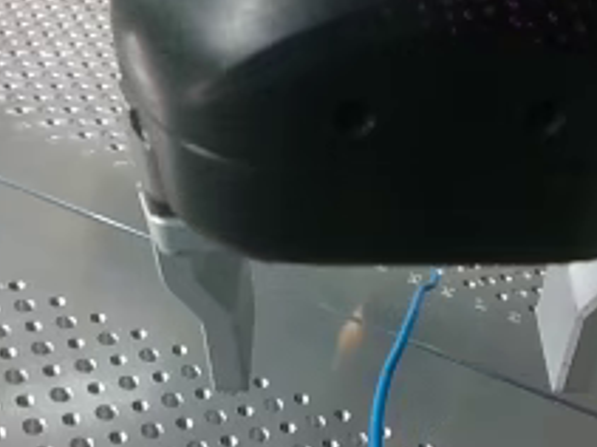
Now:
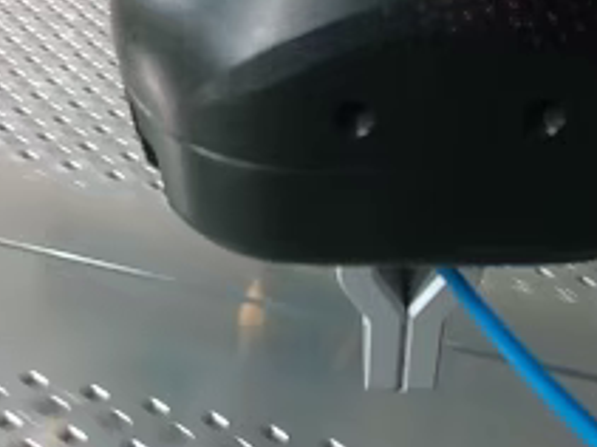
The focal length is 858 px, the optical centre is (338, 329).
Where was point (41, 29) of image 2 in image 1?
[62, 9]
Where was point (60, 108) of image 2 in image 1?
[58, 77]
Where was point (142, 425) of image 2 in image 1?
[46, 314]
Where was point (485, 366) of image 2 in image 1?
[322, 318]
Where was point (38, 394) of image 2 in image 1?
out of view
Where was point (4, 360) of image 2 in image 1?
out of view
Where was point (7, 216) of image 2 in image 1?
out of view
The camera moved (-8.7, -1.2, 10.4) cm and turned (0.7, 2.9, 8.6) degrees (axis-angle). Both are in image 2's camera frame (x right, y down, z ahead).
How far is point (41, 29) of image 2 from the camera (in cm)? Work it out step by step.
In image 1: (62, 9)
Lens distortion: small
Without the rotation = (62, 9) rotated by (-0.7, -2.9, -8.6) degrees = (-30, 64)
Shift in x = -30 - 41 = -71 px
Pixels from centre = -30 - 338 = -368 px
Depth = (focal length * move right - pixels from centre * move ahead) / shift = (858 * (-8.7) - (-368) * 10.4) / (-71) = (-7464.6 - (-3827.2)) / (-71) = -3637.4 / (-71) = 51.2 cm
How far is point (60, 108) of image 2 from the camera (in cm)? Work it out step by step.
In image 1: (58, 77)
Lens distortion: small
Without the rotation = (58, 77) rotated by (-0.7, -2.9, -8.6) degrees = (-24, 132)
Shift in x = -24 - 60 = -84 px
Pixels from centre = -24 - 338 = -362 px
Depth = (focal length * move right - pixels from centre * move ahead) / shift = (858 * (-8.7) - (-362) * 10.4) / (-84) = (-7464.6 - (-3764.8)) / (-84) = -3699.8 / (-84) = 44.0 cm
